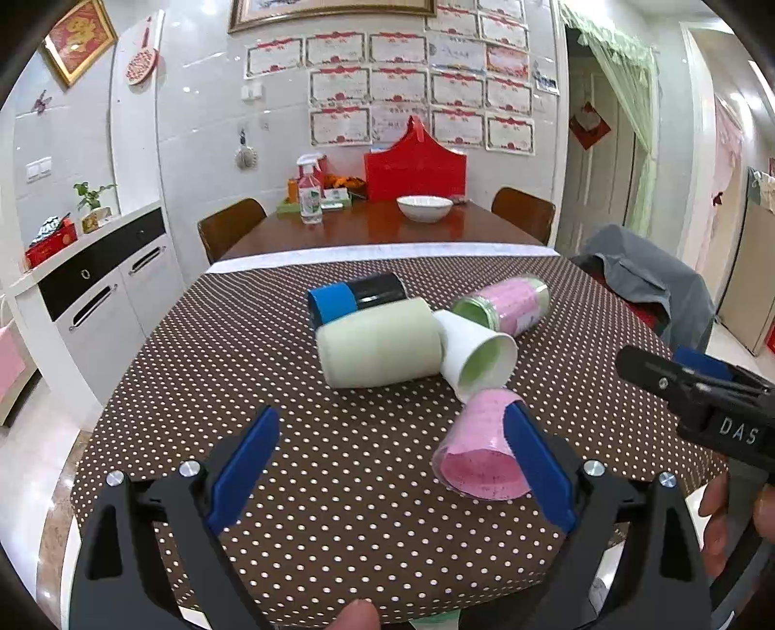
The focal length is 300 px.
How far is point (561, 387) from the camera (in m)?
0.28
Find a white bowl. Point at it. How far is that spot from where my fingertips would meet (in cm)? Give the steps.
Where the fingertips would meet: pixel (389, 402), depth ≈ 13.1 cm
White bowl: pixel (425, 208), depth ≈ 79.3 cm
Forward = object depth - fingertip depth = 79.3 - 13.1 = 66.2 cm
Right of the fingertips ≈ 10.0 cm
Down from the fingertips ≈ -36.2 cm
Straight-line distance = √(forward² + right² + down²) = √(66.2² + 10.0² + (-36.2)²) = 76.1 cm
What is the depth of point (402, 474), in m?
0.21
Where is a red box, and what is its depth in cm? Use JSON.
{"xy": [414, 170], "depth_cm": 107.8}
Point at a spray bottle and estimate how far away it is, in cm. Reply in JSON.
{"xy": [310, 194], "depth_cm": 80.8}
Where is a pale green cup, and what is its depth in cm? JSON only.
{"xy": [380, 344], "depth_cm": 25.7}
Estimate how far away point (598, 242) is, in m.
0.72
